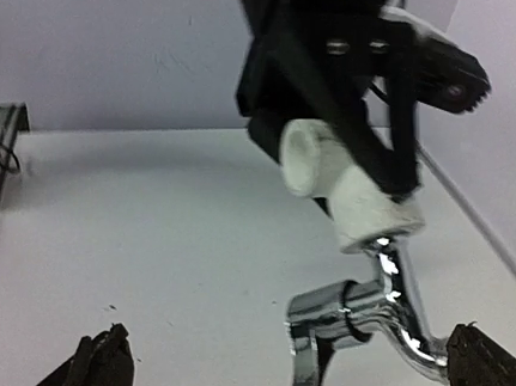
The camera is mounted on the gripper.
The Euclidean distance from the gripper fingertips to the shiny silver metal faucet is 7 centimeters.
